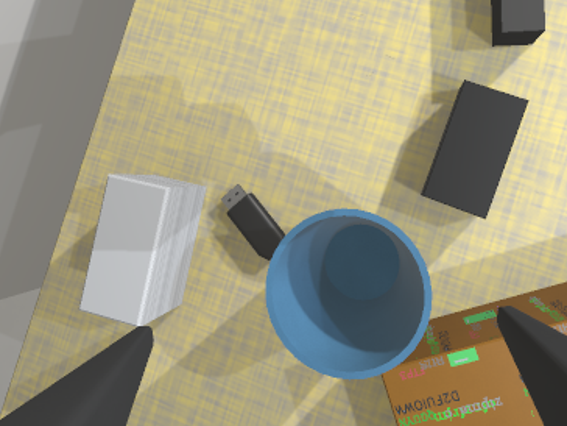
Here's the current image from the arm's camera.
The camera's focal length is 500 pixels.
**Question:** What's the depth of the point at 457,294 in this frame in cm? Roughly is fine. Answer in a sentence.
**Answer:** From the viewpoint of this photo, the point at 457,294 is 28 centimetres away.

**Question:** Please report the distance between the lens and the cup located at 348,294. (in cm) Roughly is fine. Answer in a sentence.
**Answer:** The camera is separated from the cup located at 348,294 by 29 centimetres.

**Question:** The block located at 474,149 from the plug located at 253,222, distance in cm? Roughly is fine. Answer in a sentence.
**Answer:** From the block located at 474,149 to the plug located at 253,222 it is 13 centimetres.

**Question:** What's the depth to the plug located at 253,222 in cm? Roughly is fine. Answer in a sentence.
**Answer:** The estimated depth of the plug located at 253,222 from the camera is 30 centimetres.

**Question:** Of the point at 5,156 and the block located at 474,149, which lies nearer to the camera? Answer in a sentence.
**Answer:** Comparing the point at 5,156 and the block located at 474,149, the smaller distance from the camera belongs to the block located at 474,149.

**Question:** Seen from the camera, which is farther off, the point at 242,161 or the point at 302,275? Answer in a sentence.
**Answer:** Between the point at 242,161 and the point at 302,275, the more distant from the lens is the point at 242,161.

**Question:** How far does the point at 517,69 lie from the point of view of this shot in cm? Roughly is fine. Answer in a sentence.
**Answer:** The point at 517,69 appears at a camera distance of 27 centimetres.

